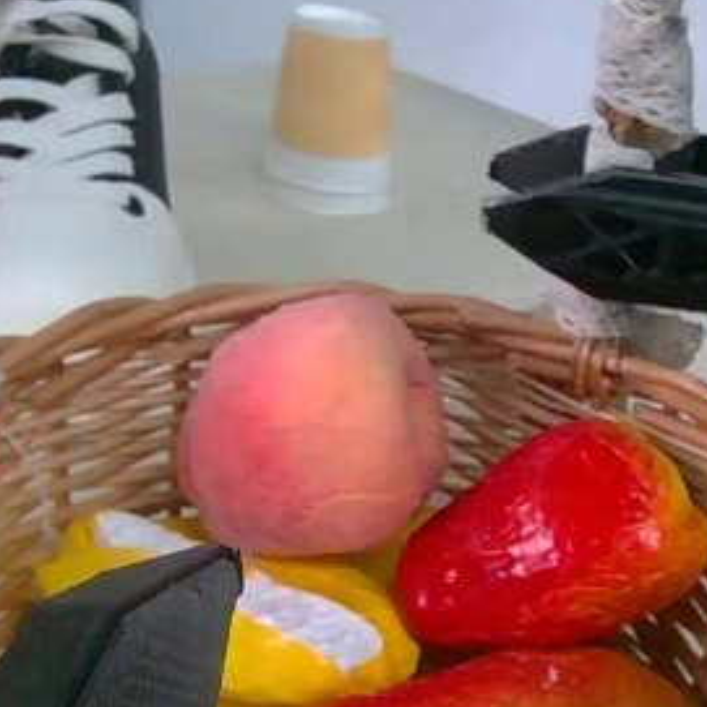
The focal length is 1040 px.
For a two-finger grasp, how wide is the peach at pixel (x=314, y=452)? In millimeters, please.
59
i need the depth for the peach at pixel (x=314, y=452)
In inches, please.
8.8
